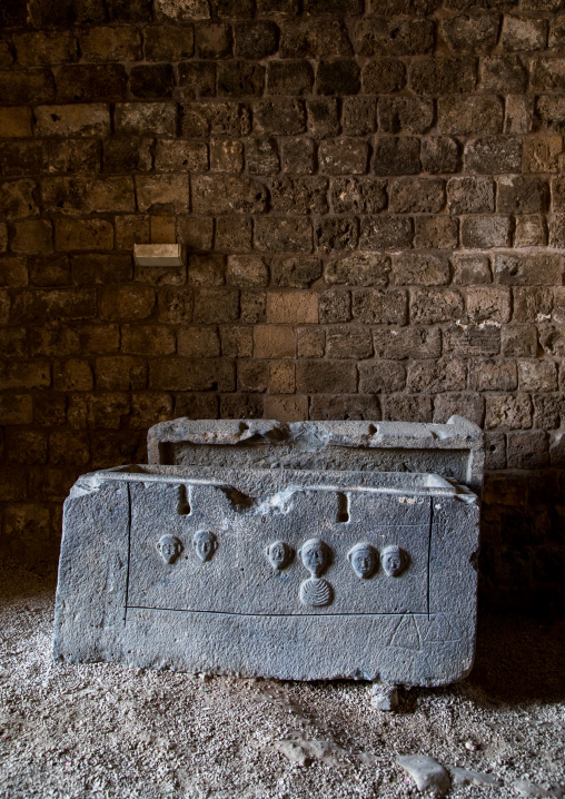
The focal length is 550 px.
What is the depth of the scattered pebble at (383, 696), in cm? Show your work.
Endpoints: (384, 682), (384, 710)
Physical size ≈ 10.4 cm
Size in pixels = 710 - 682 = 28 px
Depth = focal length * physical size / size in pixels = 550 * 10.4 / 28 = 204.3 cm
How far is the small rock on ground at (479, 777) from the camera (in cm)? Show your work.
Endpoints: (453, 780), (502, 781)
Physical size ≈ 15.1 cm
Size in pixels = sqrt((502 - 453)^2 + (781 - 780)^2) = 49 px
Depth = focal length * physical size / size in pixels = 550 * 15.1 / 49 = 169.5 cm
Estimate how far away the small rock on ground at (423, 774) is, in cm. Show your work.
Endpoints: (397, 756), (449, 787)
Physical size ≈ 18.7 cm
Size in pixels = sqrt((449 - 397)^2 + (787 - 756)^2) = 61 px
Depth = focal length * physical size / size in pixels = 550 * 18.7 / 61 = 168.6 cm
